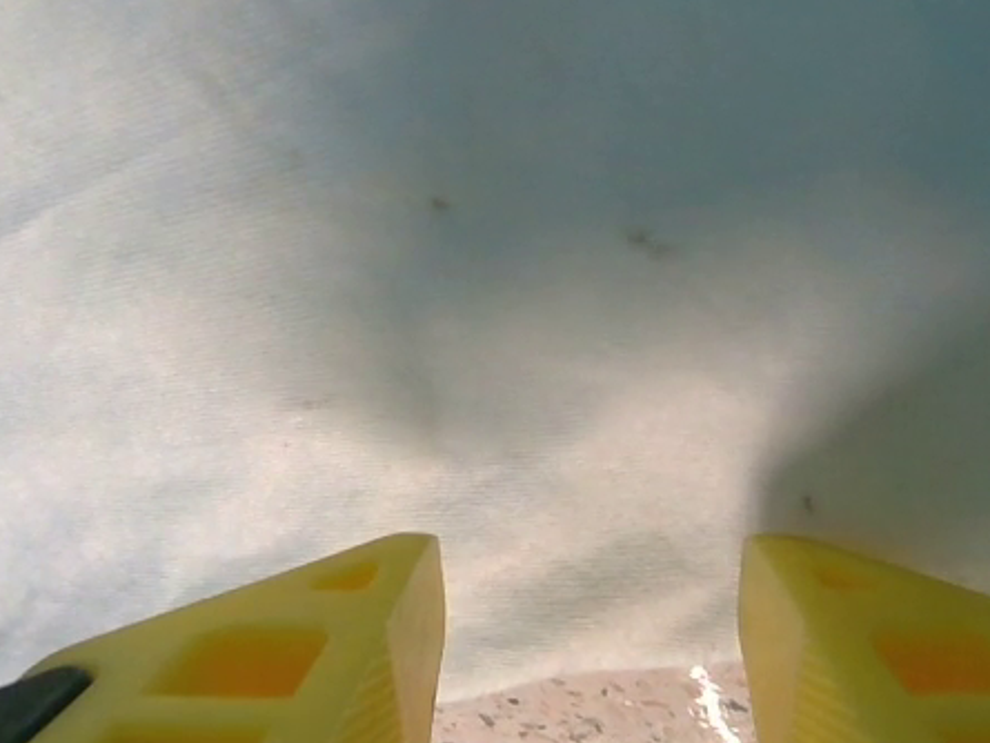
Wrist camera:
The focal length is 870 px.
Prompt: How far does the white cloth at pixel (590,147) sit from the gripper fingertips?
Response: approx. 46 millimetres

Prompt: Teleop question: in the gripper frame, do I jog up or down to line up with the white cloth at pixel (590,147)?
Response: up

